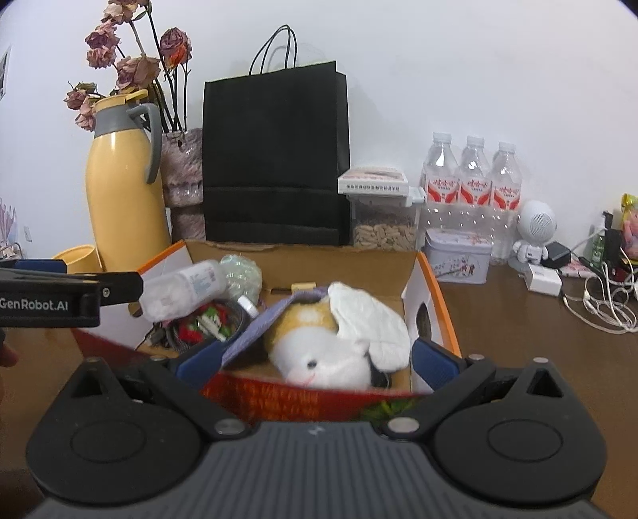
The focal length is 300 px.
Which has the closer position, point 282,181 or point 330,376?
point 330,376

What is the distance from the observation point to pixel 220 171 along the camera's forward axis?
1.586ft

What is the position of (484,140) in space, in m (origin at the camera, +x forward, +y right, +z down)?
(0.420, 0.285, -0.216)

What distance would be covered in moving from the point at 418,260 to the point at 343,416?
0.734ft

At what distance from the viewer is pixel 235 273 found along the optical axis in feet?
1.113

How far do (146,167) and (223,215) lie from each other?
6.67 inches

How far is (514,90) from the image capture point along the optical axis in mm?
391

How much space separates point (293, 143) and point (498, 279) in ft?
1.307

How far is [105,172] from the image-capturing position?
0.349 metres

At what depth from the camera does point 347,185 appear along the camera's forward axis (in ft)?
1.286

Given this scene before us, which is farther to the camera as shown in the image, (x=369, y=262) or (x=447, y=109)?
(x=447, y=109)

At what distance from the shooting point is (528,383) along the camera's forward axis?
6.4 centimetres

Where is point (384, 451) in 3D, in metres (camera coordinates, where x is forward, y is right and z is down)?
(0.047, 0.012, 0.035)

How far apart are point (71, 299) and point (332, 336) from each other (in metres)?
0.172

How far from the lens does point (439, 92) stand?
0.437 metres

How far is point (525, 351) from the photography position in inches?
10.46

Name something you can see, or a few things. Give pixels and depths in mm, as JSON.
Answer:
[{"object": "tin", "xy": [458, 255], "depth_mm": 410}, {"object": "snack jar", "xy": [384, 215], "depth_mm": 434}, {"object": "white speaker", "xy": [534, 227], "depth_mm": 420}]
